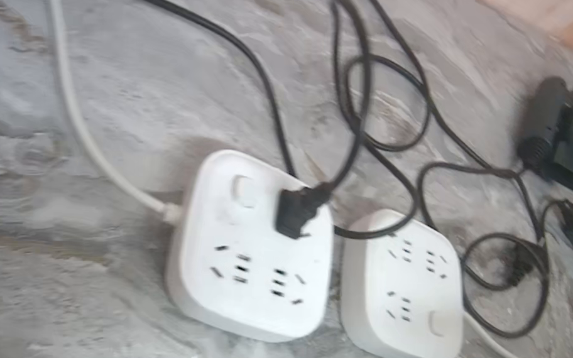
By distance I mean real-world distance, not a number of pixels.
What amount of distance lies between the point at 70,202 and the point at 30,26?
0.101m

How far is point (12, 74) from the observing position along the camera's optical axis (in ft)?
0.763

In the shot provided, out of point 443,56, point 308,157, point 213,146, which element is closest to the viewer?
point 213,146

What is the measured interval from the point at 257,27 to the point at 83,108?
0.157 meters

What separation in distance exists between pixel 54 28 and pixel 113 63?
3.5cm

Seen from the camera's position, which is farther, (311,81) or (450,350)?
(311,81)

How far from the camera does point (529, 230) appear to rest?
0.472 m

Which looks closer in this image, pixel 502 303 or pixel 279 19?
pixel 279 19

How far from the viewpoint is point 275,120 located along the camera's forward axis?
32.4 cm

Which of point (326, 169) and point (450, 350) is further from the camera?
point (326, 169)

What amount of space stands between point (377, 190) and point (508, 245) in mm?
177

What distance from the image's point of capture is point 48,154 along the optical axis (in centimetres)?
22.5

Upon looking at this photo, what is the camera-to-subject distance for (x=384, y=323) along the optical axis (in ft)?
0.884

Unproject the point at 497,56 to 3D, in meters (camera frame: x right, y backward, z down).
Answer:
(0.252, -0.570, -0.132)

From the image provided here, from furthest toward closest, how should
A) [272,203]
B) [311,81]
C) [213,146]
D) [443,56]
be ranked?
[443,56]
[311,81]
[213,146]
[272,203]

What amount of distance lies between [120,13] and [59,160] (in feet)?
0.356

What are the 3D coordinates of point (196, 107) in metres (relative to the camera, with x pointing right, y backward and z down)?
(-0.062, -0.292, -0.043)

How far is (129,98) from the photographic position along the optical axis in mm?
267

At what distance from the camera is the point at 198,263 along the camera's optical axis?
21.7cm

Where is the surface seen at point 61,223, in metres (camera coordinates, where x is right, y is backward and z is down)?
(-0.120, -0.214, 0.023)

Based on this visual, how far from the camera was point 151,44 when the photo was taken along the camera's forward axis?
11.48 inches

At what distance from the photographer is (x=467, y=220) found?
416 mm

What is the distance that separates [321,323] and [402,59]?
0.904ft
